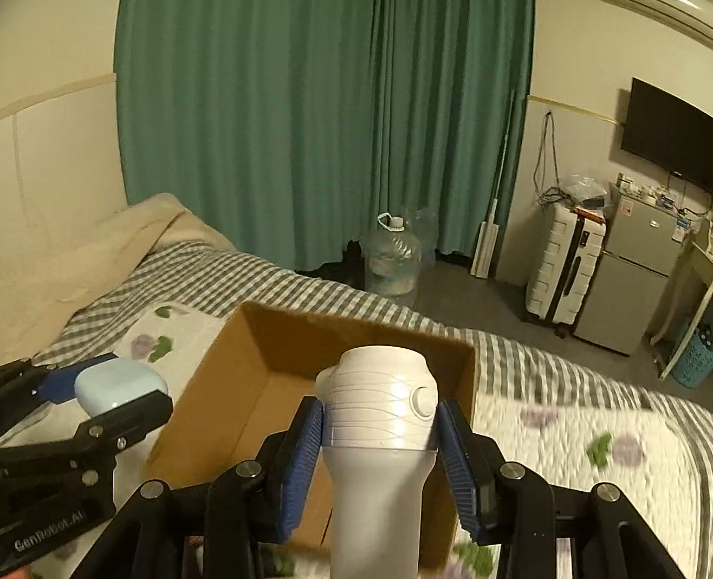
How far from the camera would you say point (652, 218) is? Around 1036 millimetres
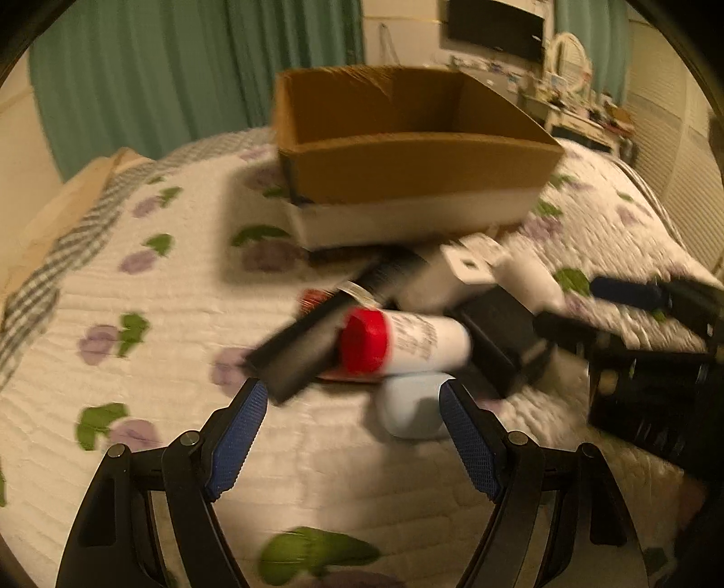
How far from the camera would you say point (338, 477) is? Around 117 millimetres
